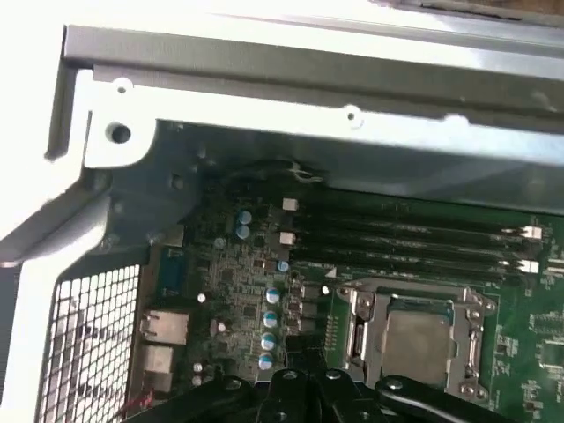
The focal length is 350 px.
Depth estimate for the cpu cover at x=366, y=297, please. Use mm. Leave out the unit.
215
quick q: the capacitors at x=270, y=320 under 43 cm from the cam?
Yes
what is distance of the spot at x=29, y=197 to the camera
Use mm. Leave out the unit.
77
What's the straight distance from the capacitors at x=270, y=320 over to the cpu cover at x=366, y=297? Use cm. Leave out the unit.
6.1
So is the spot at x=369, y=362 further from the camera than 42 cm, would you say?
No
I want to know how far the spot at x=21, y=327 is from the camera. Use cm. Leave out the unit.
8.9
